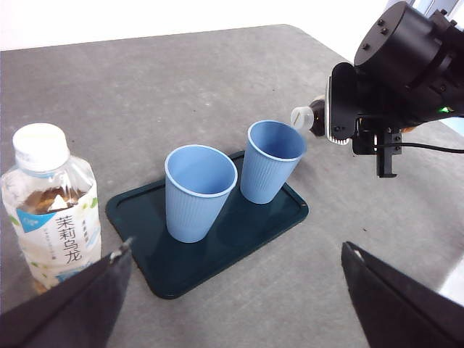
[request] Locate the blue cup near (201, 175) in 3D relative to the camera. Output x, y, z in centimetres, where the axes are x right, y down, z forward.
[reply] [-4.6, 0.2, 42.3]
[request] How many centimetres is the bottle from the camera along each axis? The axes are x right, y down, z forward; give signed x, y, z.
[reply] [-13.0, 1.1, 22.8]
